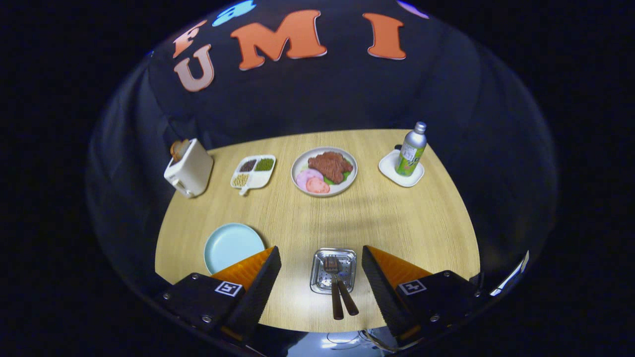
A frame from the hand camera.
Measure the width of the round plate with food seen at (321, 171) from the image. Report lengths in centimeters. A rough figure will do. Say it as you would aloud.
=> twenty centimetres
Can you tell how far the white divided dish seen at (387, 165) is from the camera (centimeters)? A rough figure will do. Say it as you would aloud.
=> forty-nine centimetres
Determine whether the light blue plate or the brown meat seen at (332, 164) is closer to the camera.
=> the light blue plate
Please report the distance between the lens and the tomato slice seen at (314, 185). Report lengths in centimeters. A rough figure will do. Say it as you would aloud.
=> forty-six centimetres
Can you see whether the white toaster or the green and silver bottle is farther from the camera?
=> the white toaster
